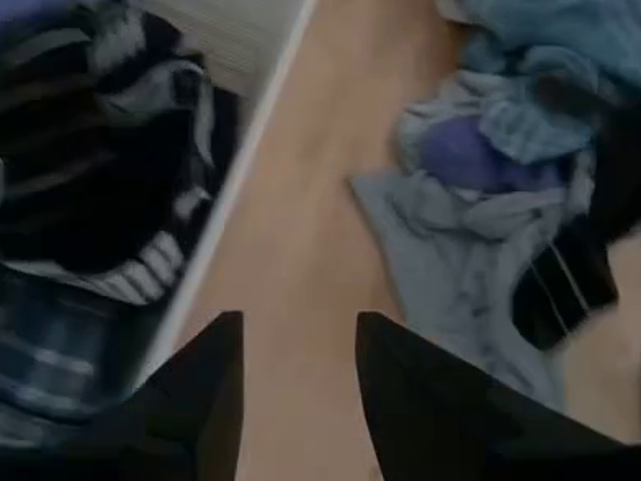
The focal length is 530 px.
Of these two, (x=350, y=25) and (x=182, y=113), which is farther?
(x=350, y=25)

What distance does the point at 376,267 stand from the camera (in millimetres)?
501

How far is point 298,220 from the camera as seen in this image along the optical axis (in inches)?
19.36

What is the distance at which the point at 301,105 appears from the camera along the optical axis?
54.6 centimetres

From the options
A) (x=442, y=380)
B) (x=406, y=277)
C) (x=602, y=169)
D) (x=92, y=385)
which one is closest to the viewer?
(x=442, y=380)

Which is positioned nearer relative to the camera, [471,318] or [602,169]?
[602,169]

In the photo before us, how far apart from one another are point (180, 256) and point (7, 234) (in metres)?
0.079

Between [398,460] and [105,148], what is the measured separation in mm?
221

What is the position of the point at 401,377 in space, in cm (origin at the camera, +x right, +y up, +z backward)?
(1.2, -2.1, -8.2)

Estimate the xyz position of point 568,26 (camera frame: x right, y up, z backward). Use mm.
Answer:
(245, 213, -560)

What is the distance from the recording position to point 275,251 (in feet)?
1.545

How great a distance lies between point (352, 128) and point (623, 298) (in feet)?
1.097

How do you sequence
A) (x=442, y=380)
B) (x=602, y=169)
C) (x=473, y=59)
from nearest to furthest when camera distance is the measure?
(x=442, y=380)
(x=602, y=169)
(x=473, y=59)

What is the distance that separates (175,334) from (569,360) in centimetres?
44.8

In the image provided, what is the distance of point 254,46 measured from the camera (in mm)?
385

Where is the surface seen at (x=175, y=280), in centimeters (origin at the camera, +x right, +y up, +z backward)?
(-6.5, -1.8, -23.2)

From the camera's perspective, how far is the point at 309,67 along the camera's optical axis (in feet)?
1.875

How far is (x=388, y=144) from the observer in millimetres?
566

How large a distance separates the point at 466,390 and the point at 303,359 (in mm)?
377

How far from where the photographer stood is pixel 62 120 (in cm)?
24.5

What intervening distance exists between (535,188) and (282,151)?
24.6cm

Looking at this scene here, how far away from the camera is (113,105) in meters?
0.263

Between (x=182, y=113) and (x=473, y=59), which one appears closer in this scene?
(x=182, y=113)
